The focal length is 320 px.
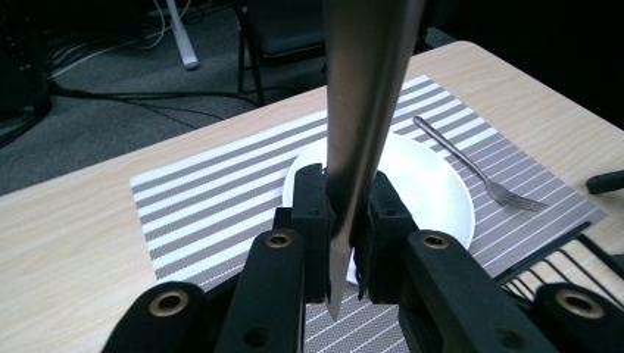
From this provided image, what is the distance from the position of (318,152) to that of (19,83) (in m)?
1.551

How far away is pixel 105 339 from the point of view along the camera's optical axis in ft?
0.878

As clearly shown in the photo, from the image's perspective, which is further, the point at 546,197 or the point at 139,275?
the point at 546,197

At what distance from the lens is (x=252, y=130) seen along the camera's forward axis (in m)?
0.429

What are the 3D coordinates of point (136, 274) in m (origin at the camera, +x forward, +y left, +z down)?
(0.303, 0.168, 0.093)

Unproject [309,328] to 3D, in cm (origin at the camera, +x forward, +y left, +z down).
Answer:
(27.4, 0.2, 13.1)

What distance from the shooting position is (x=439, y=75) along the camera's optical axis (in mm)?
512

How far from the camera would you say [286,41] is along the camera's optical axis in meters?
0.976

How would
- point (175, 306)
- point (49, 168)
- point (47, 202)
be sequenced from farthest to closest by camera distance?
point (49, 168), point (47, 202), point (175, 306)

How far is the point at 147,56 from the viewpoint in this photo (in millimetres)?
1711

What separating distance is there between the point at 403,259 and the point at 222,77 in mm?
1673

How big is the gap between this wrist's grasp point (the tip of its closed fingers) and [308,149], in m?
0.271

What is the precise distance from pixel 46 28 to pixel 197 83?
87.8 cm

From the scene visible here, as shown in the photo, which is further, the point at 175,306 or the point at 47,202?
the point at 47,202

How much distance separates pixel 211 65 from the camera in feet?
5.436

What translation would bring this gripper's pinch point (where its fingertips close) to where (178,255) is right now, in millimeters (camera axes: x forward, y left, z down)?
(202, 142, 70)

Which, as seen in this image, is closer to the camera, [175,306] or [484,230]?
[175,306]

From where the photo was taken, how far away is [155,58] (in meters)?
1.698

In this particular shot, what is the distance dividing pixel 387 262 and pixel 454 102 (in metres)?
0.453

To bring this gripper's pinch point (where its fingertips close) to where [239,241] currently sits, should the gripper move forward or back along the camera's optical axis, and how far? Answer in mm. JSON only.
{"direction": "forward", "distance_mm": 212}

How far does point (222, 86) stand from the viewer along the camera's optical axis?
155.2 centimetres

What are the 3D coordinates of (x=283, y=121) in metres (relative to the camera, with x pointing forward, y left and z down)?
(0.440, 0.040, -0.076)

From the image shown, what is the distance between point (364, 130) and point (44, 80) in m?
1.874

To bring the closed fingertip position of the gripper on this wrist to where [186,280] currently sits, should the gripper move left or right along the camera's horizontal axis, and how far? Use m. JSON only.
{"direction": "left", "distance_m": 0.128}

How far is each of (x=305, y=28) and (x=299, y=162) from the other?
31.11 inches

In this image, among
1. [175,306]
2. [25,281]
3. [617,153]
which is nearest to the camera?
[175,306]

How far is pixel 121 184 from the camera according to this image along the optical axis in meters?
0.369
